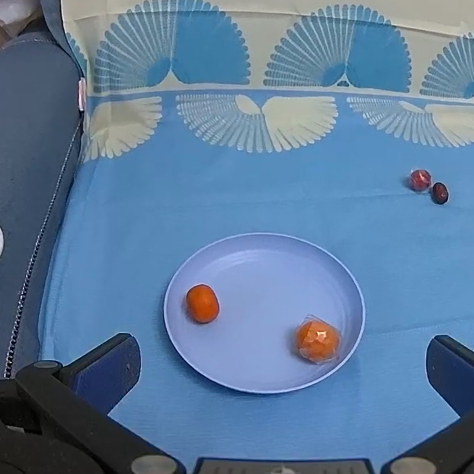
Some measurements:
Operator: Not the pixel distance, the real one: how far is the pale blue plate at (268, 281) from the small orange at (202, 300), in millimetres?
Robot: 85 mm
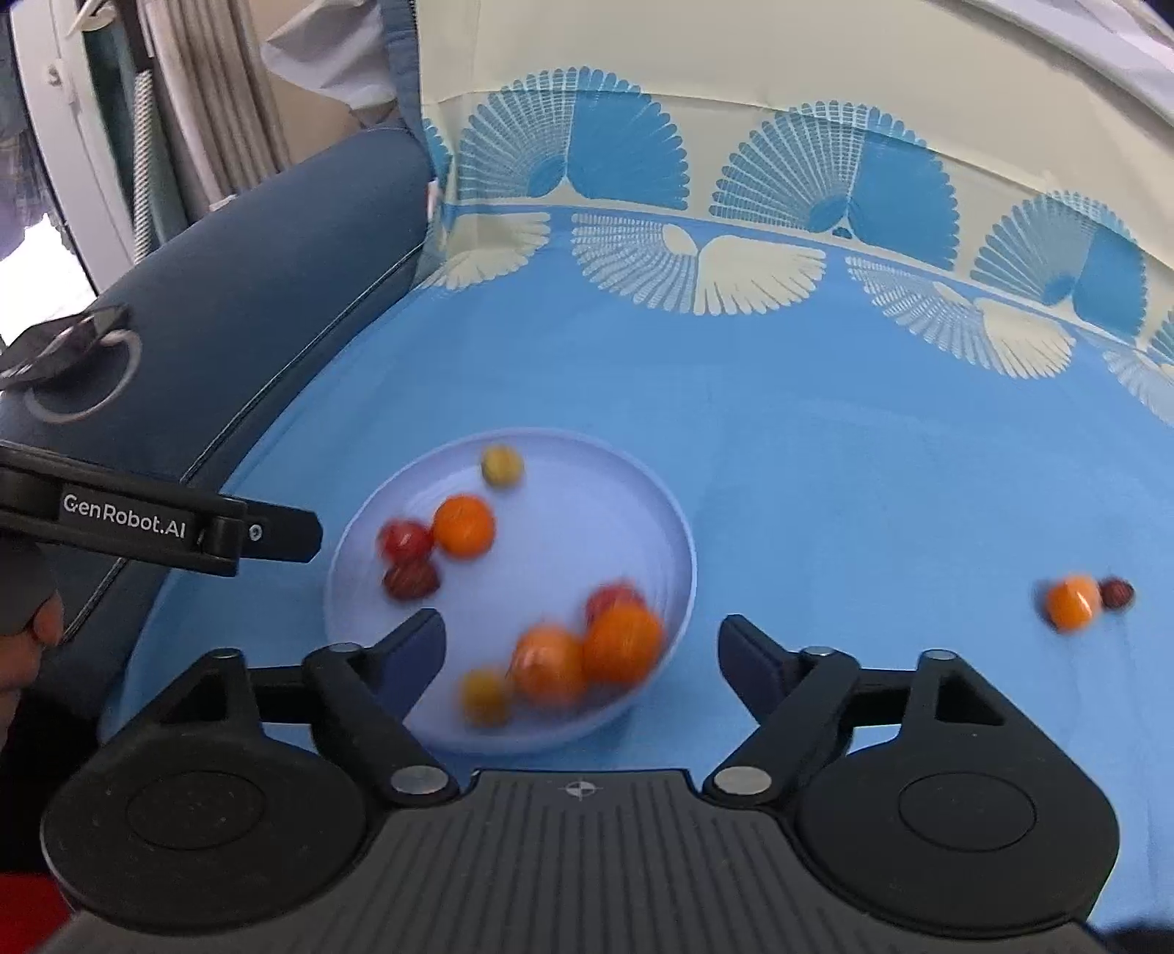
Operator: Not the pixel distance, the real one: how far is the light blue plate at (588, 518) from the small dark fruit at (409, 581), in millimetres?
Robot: 108 mm
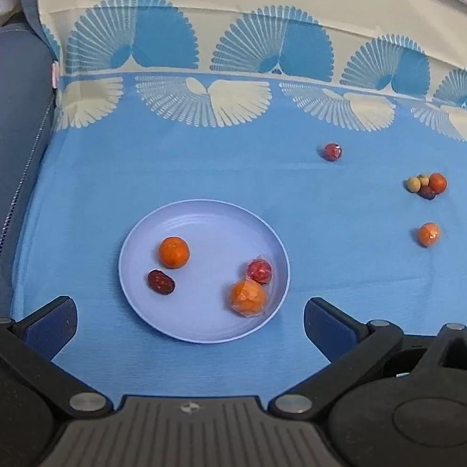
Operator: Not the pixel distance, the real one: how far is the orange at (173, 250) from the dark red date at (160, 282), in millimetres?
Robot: 42 mm
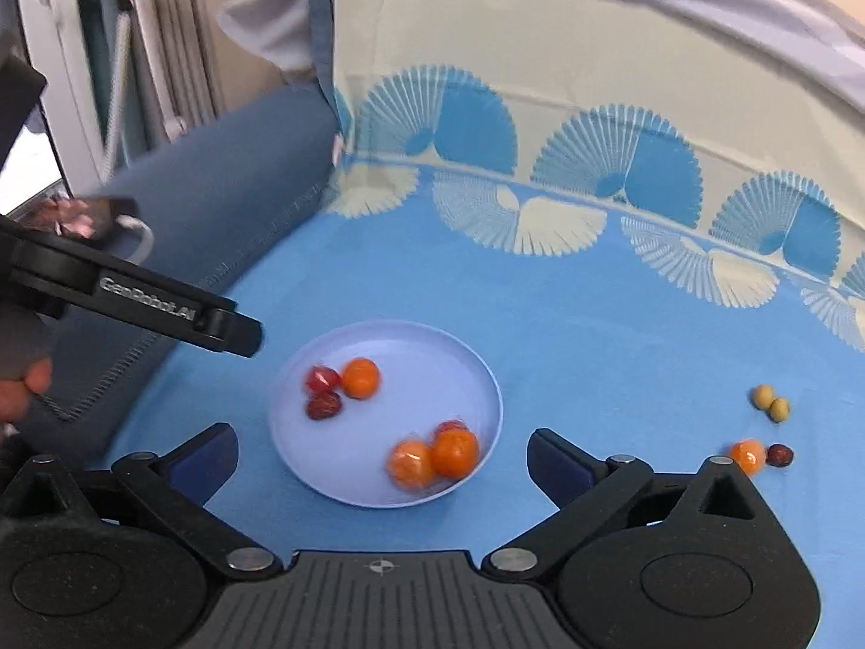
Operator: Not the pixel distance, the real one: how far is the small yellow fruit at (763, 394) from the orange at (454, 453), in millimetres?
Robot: 358 mm
